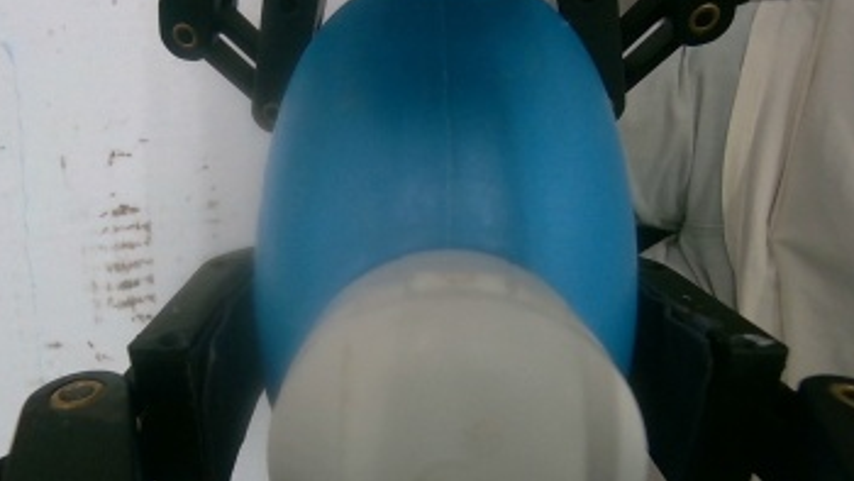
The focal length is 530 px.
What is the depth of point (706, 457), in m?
0.07
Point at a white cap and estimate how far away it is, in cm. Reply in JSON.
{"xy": [459, 448], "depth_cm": 5.5}
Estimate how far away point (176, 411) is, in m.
0.07
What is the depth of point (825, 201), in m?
0.36
